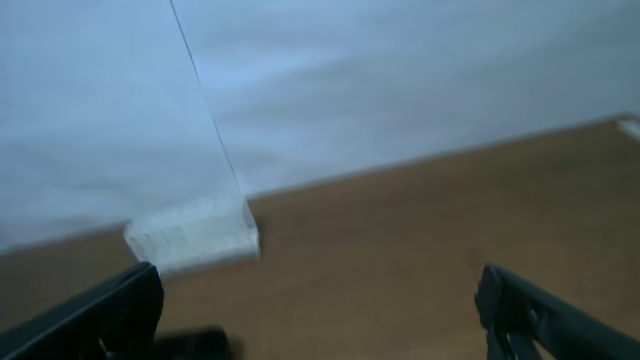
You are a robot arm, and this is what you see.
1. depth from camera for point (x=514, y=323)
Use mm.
79 mm.
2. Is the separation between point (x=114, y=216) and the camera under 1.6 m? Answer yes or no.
Yes.
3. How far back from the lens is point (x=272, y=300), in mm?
428 mm.
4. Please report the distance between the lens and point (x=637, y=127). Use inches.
22.7 in.
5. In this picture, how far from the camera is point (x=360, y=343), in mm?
348 mm.
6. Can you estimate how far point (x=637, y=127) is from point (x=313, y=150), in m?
0.578 m.
